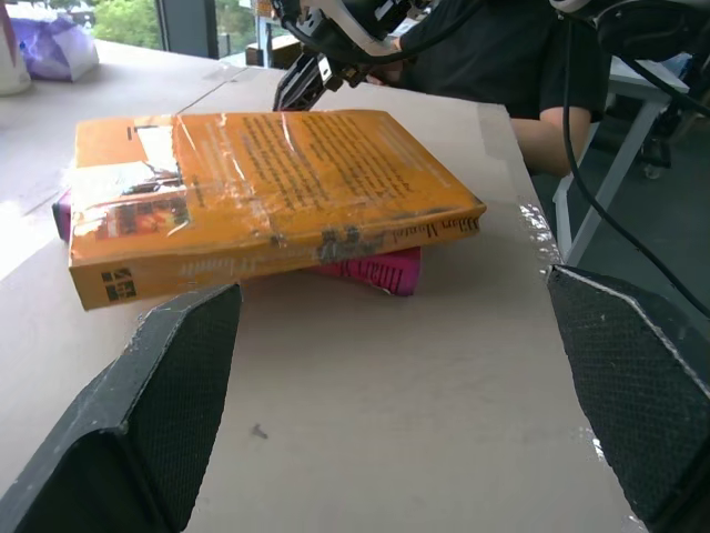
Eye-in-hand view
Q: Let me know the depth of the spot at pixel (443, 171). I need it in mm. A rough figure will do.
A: around 297 mm
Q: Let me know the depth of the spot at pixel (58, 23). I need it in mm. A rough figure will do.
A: around 471 mm
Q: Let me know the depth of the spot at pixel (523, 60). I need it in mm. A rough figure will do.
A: around 794 mm
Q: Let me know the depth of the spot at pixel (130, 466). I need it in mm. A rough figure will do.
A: around 59 mm
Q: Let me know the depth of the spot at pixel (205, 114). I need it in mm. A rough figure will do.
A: around 303 mm
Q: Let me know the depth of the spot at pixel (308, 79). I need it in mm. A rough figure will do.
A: around 361 mm
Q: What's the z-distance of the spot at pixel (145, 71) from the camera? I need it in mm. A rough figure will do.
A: around 545 mm
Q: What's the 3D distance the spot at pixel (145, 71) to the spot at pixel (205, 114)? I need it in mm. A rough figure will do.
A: around 322 mm
